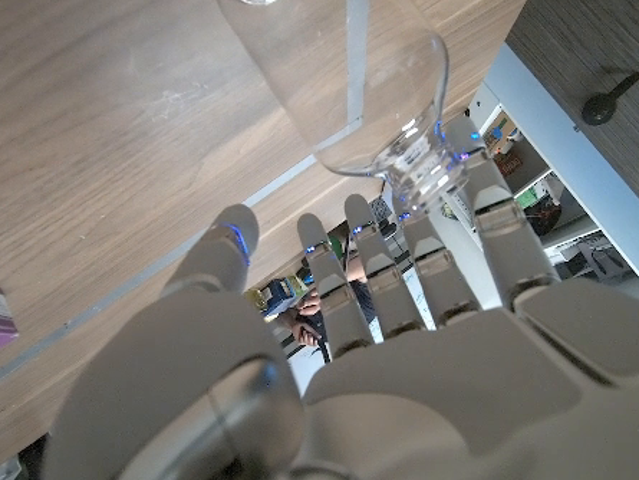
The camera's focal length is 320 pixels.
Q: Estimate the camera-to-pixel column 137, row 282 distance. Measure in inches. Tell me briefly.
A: The camera is 13.0 inches from pixel column 137, row 282.
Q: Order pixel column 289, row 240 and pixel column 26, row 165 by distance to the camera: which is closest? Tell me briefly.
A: Pixel column 26, row 165 is closer.
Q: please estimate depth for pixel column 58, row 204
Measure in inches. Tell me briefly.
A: Roughly 8.0 inches.
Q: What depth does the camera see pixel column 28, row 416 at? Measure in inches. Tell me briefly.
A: Roughly 17.8 inches from the viewpoint.
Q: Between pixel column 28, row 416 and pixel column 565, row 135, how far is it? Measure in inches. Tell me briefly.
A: About 68.6 inches.
